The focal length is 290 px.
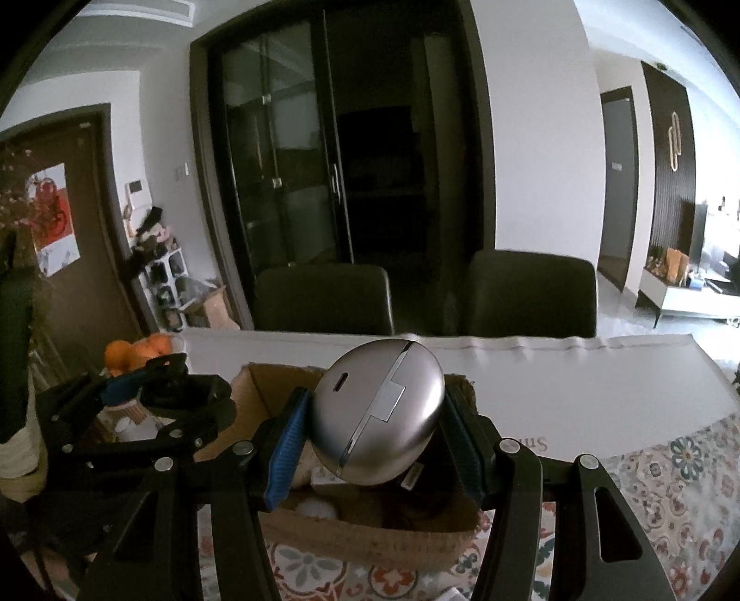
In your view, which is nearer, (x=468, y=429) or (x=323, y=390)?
(x=468, y=429)

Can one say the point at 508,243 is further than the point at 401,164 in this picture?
No

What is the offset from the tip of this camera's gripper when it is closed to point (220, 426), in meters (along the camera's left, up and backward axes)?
(0.084, -0.022, -0.001)

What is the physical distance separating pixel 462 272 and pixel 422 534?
1540mm

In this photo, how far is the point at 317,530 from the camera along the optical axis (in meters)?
0.146

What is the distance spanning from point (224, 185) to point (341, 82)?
2.909ft

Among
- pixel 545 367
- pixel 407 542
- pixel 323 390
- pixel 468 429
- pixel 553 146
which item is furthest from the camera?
pixel 553 146

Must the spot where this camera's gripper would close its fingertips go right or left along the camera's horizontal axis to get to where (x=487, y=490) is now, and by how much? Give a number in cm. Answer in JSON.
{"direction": "right", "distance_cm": 2.9}

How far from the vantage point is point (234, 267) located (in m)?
1.617

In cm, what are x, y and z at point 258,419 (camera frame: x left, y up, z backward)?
(13.3, -11.6, -29.6)

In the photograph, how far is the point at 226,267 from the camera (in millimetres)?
1566

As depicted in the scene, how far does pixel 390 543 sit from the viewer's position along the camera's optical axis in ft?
0.442

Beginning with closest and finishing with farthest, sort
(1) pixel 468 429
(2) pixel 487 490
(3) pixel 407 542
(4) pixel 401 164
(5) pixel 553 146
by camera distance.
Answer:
1. (2) pixel 487 490
2. (1) pixel 468 429
3. (3) pixel 407 542
4. (5) pixel 553 146
5. (4) pixel 401 164

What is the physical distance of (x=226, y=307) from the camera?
1.679 m

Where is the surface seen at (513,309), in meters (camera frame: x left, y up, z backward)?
(-0.348, 0.023, -0.658)

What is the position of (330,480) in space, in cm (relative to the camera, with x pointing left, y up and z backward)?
(4.4, -16.3, -25.2)

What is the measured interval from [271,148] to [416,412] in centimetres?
159.9

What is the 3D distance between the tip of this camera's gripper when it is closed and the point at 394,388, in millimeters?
33

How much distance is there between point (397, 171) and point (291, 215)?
0.620 m

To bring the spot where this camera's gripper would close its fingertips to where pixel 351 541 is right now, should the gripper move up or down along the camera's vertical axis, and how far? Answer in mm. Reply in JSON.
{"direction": "down", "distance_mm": 112}

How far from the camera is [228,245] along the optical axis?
154.0cm

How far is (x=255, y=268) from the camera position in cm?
166.1

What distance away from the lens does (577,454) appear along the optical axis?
0.907 feet

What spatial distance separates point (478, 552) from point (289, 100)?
172.0 centimetres

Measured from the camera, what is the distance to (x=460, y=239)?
4.765ft

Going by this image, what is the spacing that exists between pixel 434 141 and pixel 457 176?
0.701ft

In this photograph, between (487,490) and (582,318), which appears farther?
(582,318)
